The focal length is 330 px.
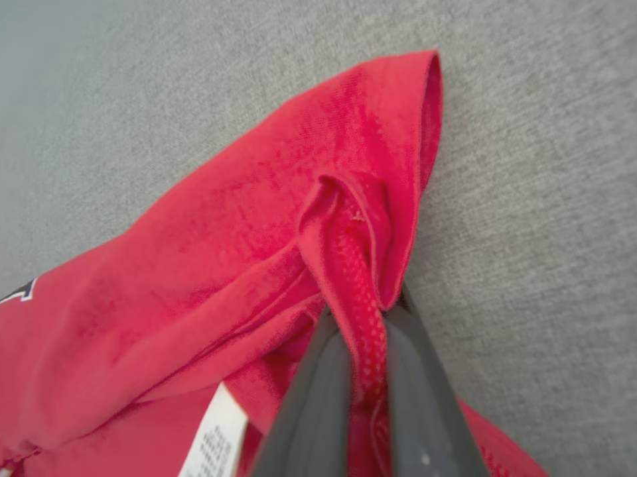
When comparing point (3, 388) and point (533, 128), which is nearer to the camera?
point (533, 128)

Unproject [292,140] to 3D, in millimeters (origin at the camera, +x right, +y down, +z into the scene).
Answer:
(-8, -30, 101)

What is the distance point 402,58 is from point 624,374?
0.306 feet

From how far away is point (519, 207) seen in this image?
7.6 cm

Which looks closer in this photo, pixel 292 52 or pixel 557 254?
pixel 557 254

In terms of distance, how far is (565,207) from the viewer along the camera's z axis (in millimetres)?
71

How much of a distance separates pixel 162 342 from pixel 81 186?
141mm

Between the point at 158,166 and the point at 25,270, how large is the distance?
0.533ft

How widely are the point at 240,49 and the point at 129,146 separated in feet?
0.27

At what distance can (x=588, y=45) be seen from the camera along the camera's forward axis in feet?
0.23

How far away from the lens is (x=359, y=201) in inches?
3.25

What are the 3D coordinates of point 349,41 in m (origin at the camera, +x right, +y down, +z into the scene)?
(0.010, -0.066, 0.108)

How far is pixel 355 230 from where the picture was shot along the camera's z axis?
0.08 meters

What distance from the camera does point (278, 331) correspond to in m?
0.10

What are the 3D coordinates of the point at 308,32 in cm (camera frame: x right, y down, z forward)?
(-0.4, -7.5, 11.9)

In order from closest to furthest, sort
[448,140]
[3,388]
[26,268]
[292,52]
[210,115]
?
[448,140]
[292,52]
[210,115]
[3,388]
[26,268]

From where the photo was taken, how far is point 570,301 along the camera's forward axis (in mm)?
70

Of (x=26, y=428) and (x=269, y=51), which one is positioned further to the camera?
(x=26, y=428)

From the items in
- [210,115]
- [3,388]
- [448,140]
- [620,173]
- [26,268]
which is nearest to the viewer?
[620,173]

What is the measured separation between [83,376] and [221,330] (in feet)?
0.25

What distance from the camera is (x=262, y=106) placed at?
127 millimetres

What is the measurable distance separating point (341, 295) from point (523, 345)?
0.05 metres

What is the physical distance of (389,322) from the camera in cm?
7.4
